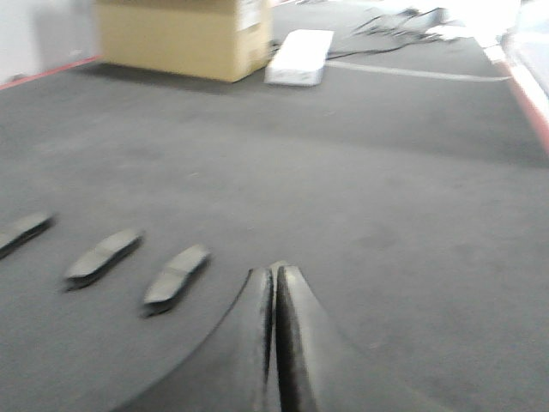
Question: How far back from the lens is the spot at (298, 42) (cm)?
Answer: Around 147.3 cm.

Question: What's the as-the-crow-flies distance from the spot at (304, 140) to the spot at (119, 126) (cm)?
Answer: Around 38.4 cm.

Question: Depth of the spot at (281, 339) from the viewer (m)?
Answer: Around 0.098 m.

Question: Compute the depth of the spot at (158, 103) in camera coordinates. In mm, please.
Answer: Around 1018 mm.

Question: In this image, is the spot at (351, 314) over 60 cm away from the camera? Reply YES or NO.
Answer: NO.

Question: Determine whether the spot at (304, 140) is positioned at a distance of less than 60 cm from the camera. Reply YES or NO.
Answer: NO.

